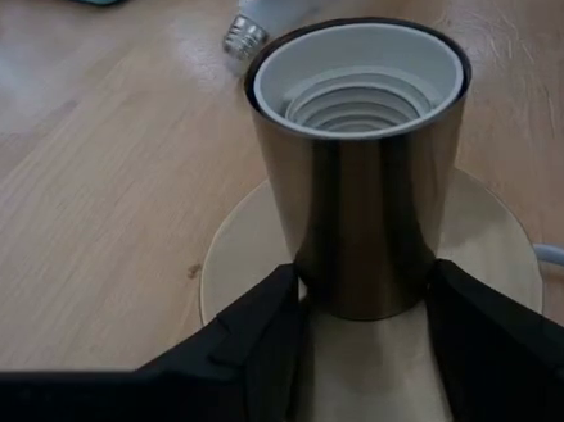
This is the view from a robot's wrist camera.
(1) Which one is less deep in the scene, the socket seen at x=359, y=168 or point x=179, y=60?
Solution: socket seen at x=359, y=168
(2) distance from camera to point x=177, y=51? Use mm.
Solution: 265
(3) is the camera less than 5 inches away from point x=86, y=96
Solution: No.
